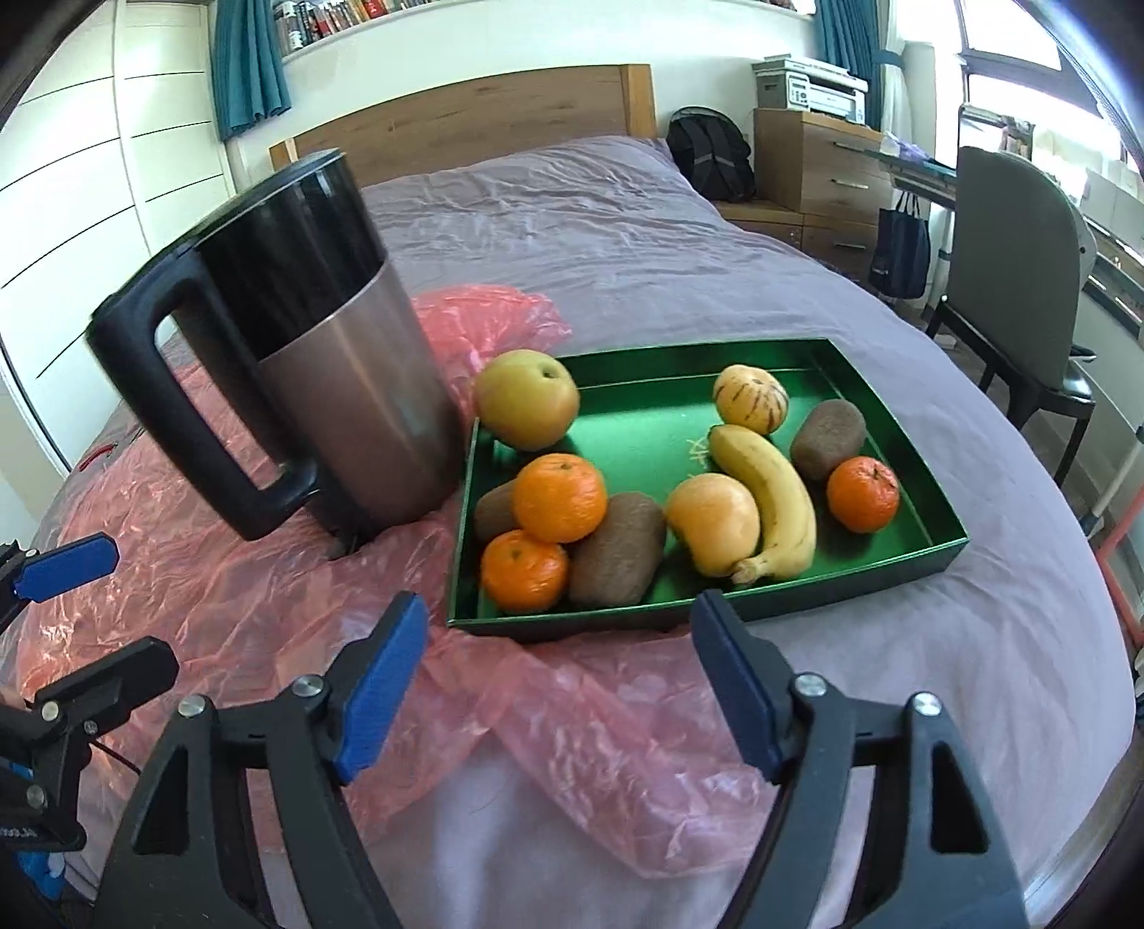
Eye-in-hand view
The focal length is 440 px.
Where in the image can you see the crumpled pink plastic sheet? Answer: (558, 714)
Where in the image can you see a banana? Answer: (769, 500)
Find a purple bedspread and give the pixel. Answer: (572, 214)
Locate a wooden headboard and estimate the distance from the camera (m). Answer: (465, 121), 1.194 metres
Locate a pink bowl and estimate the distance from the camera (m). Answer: Not in this picture
